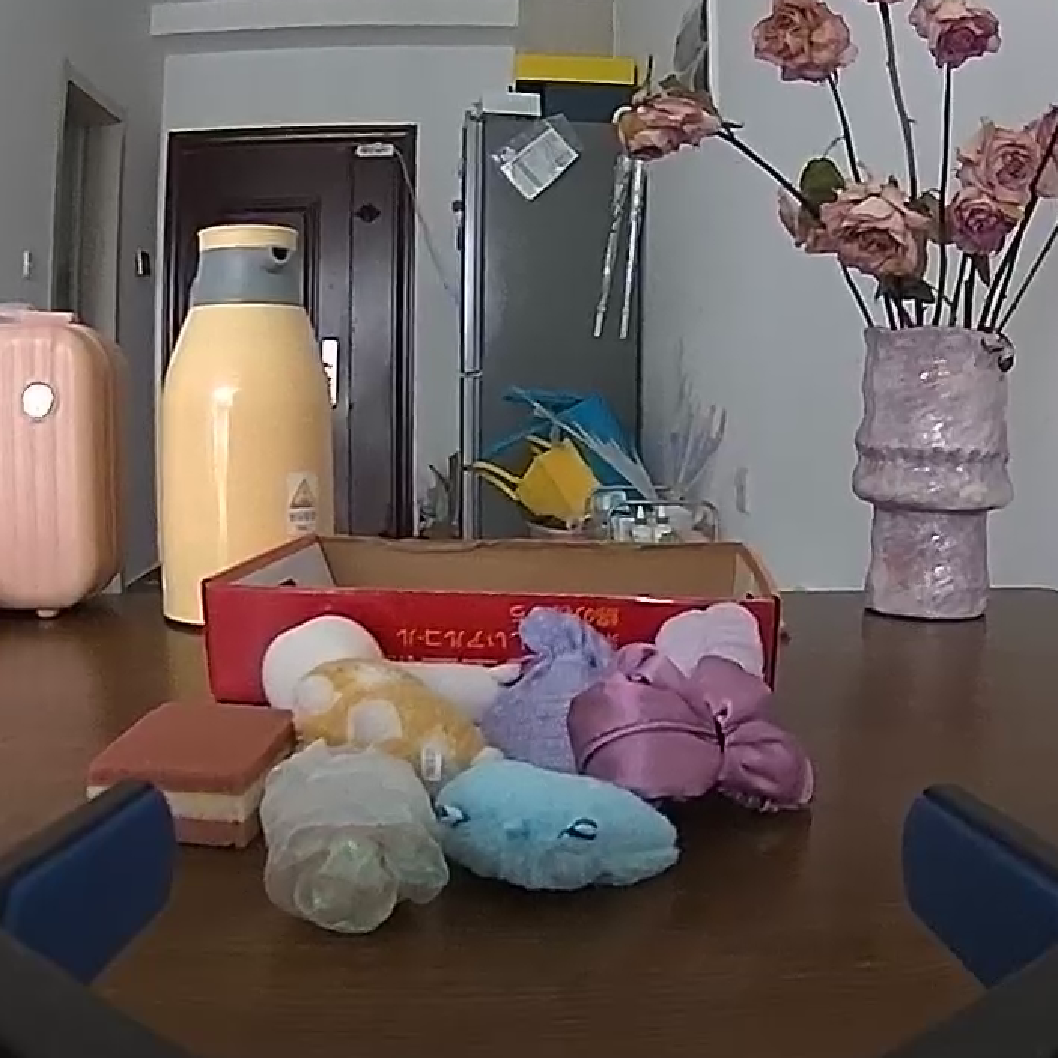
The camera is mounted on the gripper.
camera range to the red cardboard box located at x=435, y=599 (cm): 61.2
width across the light-blue plush located at x=519, y=823 (cm): 4.3
the purple plush located at x=569, y=653 observed depth (cm): 54.6
the light-blue plush located at x=519, y=823 span (cm): 9.2
